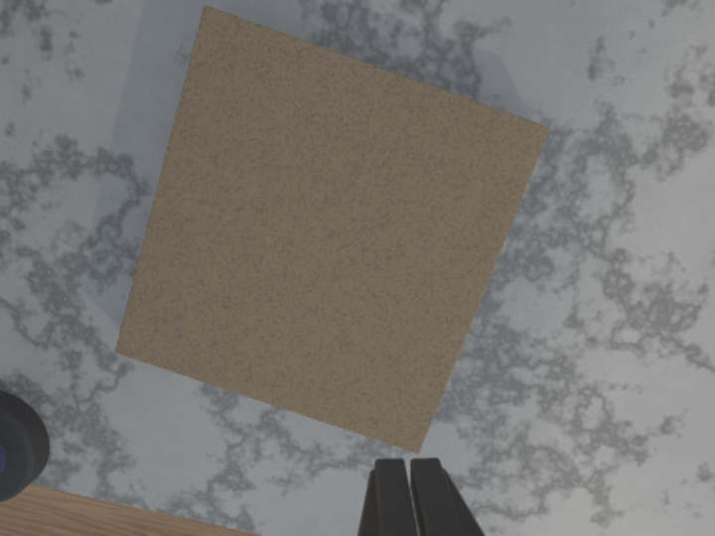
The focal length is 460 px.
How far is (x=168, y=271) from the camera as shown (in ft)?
1.04

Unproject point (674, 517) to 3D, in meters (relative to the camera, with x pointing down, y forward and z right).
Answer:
(0.199, 0.363, 0.253)

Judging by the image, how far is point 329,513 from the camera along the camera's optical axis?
37.3 centimetres

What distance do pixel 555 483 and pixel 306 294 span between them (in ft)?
0.82

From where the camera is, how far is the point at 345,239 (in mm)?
308

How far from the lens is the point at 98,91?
12.65 inches

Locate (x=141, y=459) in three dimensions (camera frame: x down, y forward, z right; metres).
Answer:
(0.155, 0.370, -0.176)

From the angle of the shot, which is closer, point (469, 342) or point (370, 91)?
point (370, 91)

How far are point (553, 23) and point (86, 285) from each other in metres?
0.38

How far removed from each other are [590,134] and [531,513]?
0.30 metres

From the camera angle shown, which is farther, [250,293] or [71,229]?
[71,229]

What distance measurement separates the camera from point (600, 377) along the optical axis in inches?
13.60

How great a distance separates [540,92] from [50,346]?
41.1 centimetres

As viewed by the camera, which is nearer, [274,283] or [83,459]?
[274,283]

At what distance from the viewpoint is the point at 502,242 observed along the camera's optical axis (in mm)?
305

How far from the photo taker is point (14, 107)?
1.067ft

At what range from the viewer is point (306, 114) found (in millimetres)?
295

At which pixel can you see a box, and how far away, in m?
(323,230), 0.308 m
